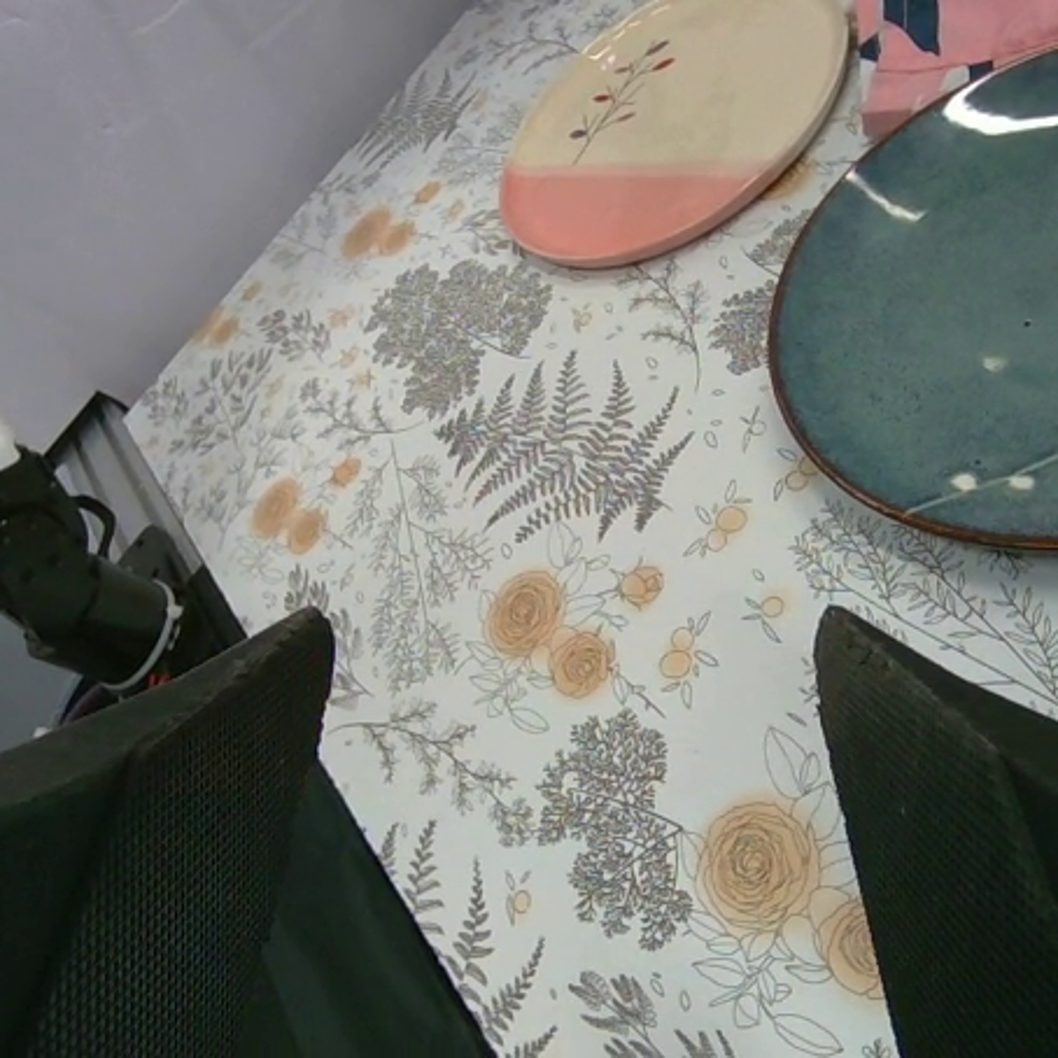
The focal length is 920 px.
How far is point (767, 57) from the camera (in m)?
0.47
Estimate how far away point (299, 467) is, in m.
0.54
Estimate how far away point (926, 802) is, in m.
0.10
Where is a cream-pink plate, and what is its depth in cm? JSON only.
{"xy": [704, 92], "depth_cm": 48.6}
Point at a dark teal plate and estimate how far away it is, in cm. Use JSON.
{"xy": [1047, 329], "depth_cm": 31.3}
